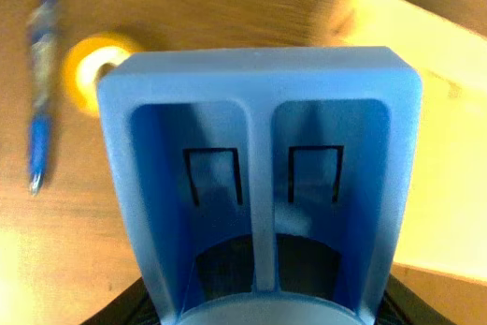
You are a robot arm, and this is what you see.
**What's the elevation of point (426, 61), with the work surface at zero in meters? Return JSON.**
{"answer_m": 0.077}

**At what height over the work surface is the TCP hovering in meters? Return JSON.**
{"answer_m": 0.173}

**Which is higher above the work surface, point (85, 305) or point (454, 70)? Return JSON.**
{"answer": "point (454, 70)"}

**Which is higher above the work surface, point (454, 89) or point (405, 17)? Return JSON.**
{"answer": "point (405, 17)"}

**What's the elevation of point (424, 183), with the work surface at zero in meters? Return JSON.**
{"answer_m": 0.085}

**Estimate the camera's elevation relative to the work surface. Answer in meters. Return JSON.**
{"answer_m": 0.259}

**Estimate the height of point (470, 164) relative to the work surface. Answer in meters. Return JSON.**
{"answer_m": 0.080}

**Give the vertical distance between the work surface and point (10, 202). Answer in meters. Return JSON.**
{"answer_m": 0.000}

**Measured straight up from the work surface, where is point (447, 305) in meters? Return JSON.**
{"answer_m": 0.053}

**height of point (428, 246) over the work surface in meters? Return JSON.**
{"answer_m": 0.094}

